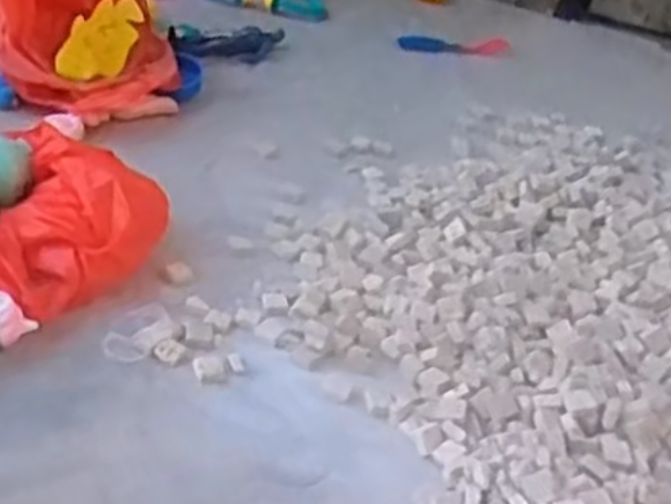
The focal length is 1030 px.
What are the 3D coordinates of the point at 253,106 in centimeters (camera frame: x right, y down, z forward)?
(-7.1, -12.2, 87.8)

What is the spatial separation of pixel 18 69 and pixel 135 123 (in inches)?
3.88

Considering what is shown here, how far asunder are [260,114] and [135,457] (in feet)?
1.361

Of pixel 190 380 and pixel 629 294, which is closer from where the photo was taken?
pixel 190 380

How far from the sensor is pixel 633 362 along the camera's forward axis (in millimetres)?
632

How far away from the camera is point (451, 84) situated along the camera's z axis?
100.8 cm

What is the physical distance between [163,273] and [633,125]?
53.5cm

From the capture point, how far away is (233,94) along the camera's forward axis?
888 mm

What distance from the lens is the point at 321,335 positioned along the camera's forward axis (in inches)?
24.41

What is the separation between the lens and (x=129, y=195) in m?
0.627

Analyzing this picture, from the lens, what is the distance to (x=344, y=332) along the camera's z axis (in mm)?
629

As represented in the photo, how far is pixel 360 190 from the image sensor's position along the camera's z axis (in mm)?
791

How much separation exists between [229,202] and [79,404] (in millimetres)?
244

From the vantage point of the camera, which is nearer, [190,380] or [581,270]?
[190,380]

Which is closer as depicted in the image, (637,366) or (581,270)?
(637,366)

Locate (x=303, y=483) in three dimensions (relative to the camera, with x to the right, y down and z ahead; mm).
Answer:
(-17, 121, 532)

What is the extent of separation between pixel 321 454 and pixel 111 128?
1.177ft

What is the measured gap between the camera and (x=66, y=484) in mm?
492

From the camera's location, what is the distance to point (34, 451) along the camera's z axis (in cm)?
50.3

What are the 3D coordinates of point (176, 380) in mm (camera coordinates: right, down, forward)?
(-91, 73, 575)

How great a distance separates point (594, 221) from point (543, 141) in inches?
7.02
